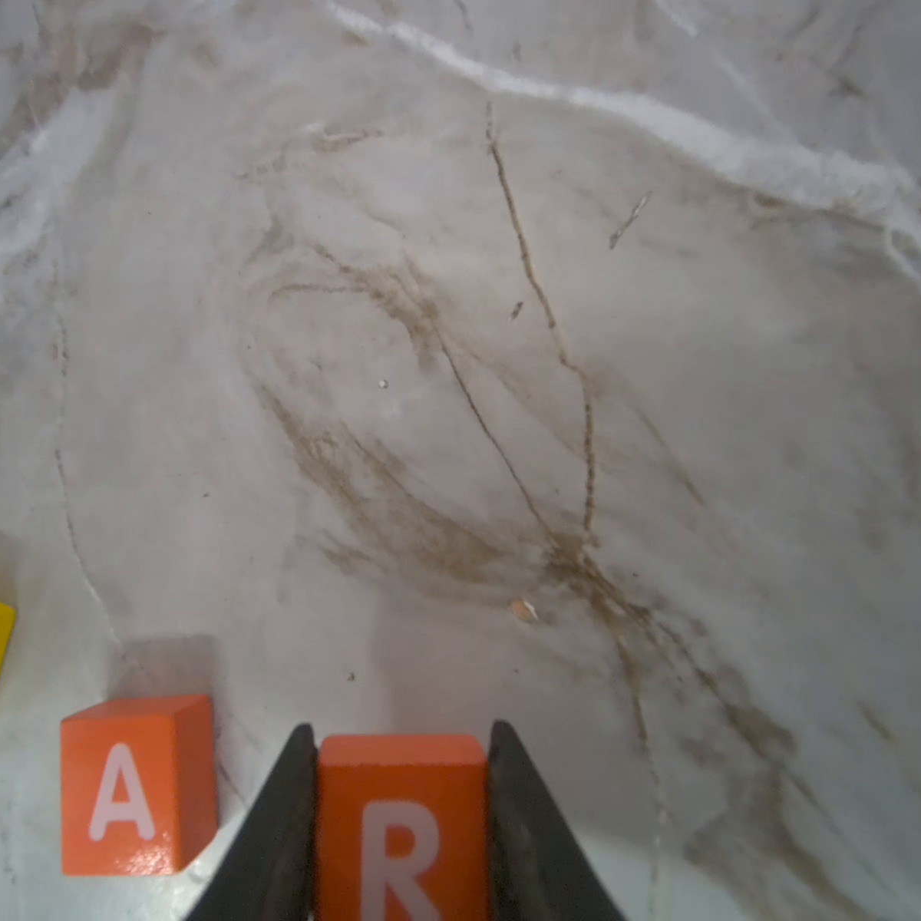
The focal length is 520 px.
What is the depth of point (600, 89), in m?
0.124
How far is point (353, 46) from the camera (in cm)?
13.9
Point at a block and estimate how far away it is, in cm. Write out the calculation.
Position in the image: (140, 810)
Edge pixels: (61, 790), (215, 783)
Size in pixels = sqrt((215 - 61)**2 + (790 - 783)**2) = 154 px
True size ~ 3.2 cm
Distance from the camera = focal length * true size / size in pixels = 520 * 3.2 / 154 = 10.8 cm
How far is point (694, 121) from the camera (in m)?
0.119
